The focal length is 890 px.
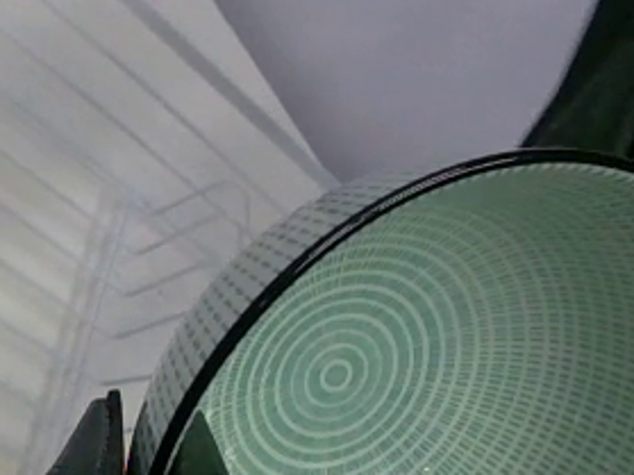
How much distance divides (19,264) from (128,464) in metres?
0.376

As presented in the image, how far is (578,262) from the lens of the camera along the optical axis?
158 mm

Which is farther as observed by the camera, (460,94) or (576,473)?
(460,94)

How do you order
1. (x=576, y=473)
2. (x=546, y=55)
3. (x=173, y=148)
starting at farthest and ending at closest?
(x=546, y=55) > (x=173, y=148) > (x=576, y=473)

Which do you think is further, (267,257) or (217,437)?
(217,437)

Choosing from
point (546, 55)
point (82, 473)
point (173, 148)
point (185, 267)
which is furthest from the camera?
point (546, 55)

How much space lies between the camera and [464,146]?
77.2cm

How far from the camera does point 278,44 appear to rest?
780mm

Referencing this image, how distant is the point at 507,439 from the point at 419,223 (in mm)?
52

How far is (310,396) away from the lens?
0.543ft

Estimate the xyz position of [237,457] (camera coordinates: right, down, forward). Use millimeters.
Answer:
(-14, 39, 156)

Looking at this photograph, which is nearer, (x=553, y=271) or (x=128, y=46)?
(x=553, y=271)

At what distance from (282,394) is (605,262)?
59 mm

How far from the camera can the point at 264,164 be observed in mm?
700

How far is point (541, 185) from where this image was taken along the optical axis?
0.463ft

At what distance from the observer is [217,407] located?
0.149m

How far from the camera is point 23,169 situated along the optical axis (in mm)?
494

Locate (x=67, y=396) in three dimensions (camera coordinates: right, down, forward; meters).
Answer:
(-0.131, 0.084, 0.452)

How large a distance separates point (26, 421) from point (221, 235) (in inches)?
8.98

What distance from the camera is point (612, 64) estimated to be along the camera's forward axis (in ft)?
0.828

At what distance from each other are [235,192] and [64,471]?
553mm

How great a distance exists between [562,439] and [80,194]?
1.314ft

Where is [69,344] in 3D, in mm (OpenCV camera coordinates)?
(-134, 58, 468)
